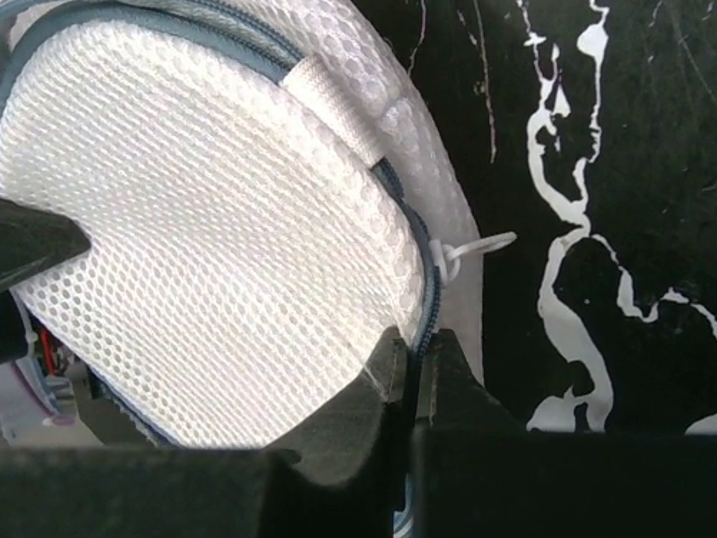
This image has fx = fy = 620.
- The surface at [238, 302] vs the surface at [611, 249]: is the first one nearer the camera?
A. No
B. Yes
- A
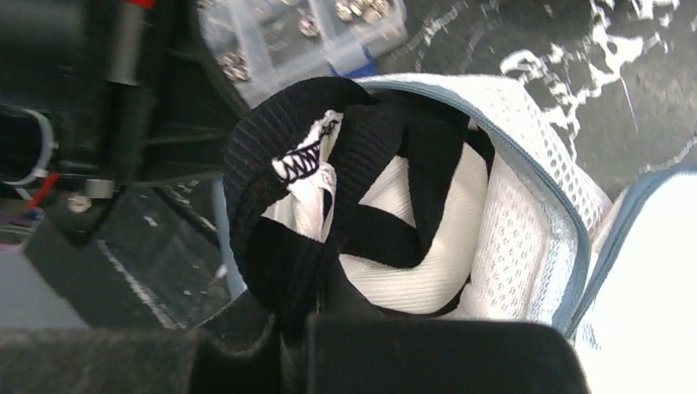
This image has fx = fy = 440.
- The surface at [686, 47] vs the surface at [77, 288]: is the first one nearer the camera?
A. No
B. Yes
- B
